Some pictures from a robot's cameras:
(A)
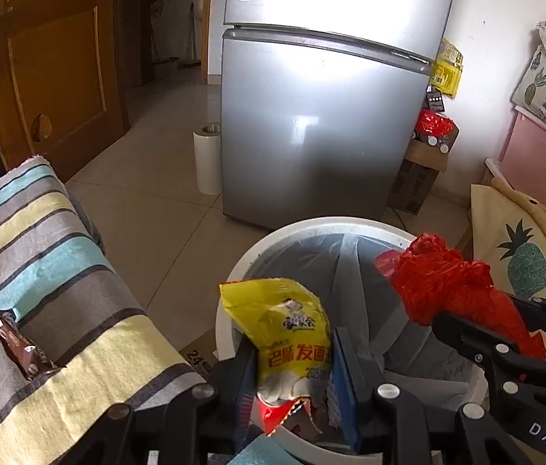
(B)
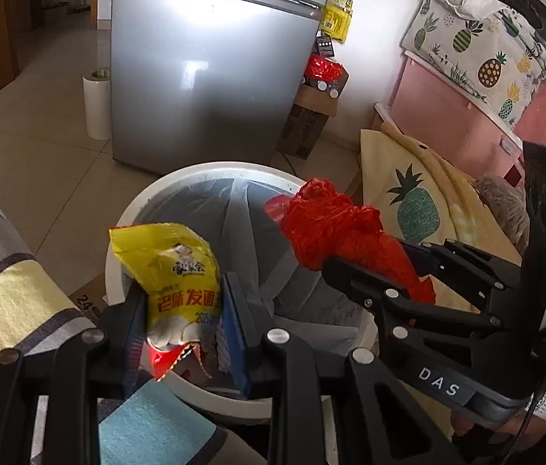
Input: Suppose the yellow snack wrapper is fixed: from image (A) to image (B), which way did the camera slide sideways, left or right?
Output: Right.
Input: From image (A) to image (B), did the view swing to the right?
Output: Yes.
